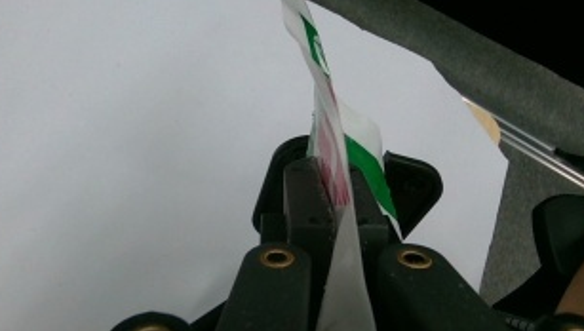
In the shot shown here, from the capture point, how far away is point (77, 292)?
26.0cm

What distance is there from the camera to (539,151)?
1294 millimetres

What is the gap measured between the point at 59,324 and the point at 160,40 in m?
0.242

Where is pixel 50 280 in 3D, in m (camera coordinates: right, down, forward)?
(-0.155, 0.074, 0.260)

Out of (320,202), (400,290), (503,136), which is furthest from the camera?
(503,136)

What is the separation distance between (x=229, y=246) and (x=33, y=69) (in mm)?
214

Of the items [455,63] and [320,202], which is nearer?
[320,202]

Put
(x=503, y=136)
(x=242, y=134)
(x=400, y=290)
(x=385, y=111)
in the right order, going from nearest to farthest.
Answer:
1. (x=400, y=290)
2. (x=242, y=134)
3. (x=385, y=111)
4. (x=503, y=136)

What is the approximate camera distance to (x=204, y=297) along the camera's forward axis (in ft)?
0.906

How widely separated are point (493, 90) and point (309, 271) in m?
1.477

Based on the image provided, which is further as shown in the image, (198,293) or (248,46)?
(248,46)

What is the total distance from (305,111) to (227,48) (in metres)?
0.095

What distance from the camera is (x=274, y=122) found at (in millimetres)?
354

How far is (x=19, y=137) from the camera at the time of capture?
29.8cm

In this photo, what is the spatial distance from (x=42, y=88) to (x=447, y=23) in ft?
4.639

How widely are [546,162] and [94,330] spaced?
4.559 ft

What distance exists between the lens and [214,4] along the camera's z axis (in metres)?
0.401

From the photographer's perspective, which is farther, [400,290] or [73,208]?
[73,208]

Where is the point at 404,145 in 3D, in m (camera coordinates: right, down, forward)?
(0.100, -0.018, 0.372)

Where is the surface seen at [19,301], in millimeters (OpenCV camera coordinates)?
(-169, 84, 251)

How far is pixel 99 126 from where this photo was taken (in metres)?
0.317

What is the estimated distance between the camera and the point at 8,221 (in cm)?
27.0

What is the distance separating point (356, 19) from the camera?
52.83 inches
